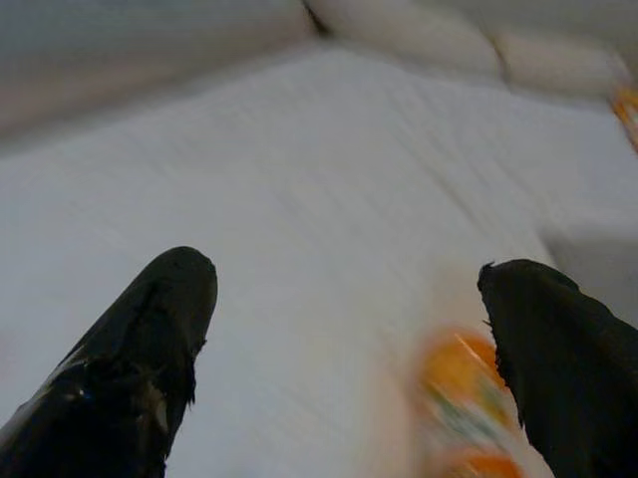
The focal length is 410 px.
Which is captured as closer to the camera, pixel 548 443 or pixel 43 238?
pixel 548 443

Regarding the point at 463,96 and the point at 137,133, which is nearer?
the point at 137,133

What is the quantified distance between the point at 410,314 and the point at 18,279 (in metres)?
0.302

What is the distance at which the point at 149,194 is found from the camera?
40.3cm

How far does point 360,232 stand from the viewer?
40.0 cm

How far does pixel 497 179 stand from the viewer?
53.2 cm

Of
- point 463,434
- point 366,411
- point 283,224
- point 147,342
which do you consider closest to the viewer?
point 147,342

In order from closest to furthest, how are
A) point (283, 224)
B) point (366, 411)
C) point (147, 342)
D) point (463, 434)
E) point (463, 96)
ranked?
1. point (147, 342)
2. point (463, 434)
3. point (366, 411)
4. point (283, 224)
5. point (463, 96)

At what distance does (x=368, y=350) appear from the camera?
29.1cm

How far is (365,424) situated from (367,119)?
0.486 meters

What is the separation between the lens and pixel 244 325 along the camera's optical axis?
0.968ft

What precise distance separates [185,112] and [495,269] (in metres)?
0.546

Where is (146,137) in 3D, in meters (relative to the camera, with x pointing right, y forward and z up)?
(-0.213, 0.491, 0.119)

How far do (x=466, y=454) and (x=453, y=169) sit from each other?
0.400m

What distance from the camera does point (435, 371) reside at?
0.264m

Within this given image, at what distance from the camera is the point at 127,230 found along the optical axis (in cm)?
35.7

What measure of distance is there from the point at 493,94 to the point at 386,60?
244mm

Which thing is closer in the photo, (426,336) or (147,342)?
(147,342)

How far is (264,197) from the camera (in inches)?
16.74

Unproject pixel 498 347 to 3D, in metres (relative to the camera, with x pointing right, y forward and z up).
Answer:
(0.042, 0.094, -0.027)

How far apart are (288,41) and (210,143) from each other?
0.453 metres

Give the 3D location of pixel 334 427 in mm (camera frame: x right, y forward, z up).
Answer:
(9, 243, -117)

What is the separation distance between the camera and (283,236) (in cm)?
38.0
